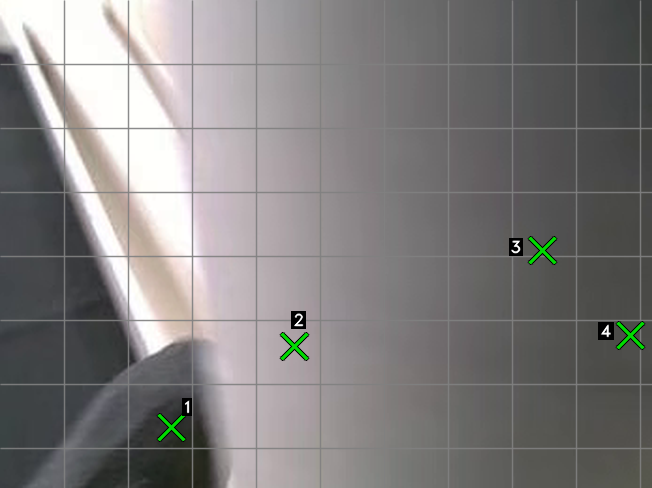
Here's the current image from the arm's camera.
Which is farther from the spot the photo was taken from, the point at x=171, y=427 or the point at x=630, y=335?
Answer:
The point at x=171, y=427.
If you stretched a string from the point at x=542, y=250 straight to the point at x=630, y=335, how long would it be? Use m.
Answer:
Roughly 0.008m.
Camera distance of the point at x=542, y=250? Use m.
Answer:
Roughly 0.047m.
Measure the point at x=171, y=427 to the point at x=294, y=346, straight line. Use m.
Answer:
Roughly 0.020m.
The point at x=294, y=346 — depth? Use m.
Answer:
Roughly 0.062m.
